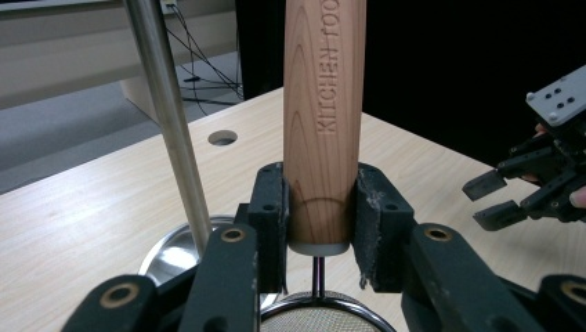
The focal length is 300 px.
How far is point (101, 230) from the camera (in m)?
0.354
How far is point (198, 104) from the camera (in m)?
1.948
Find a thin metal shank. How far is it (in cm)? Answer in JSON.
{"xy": [158, 78], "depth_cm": 17.5}
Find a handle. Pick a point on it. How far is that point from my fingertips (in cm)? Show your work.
Where the fingertips would meet: pixel (318, 186), depth ≈ 11.4 cm
Handle: pixel (324, 22), depth ≈ 8.5 cm
Forward = object depth - fingertip depth = 8.5 - 11.4 = -2.9 cm
Right of the fingertips ≈ -0.1 cm
Down from the fingertips ≈ -4.8 cm
Straight-line distance = sqrt(forward^2 + right^2 + down^2) = sqrt((-2.9)^2 + (-0.1)^2 + (-4.8)^2) = 5.6 cm
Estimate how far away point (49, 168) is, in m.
1.535
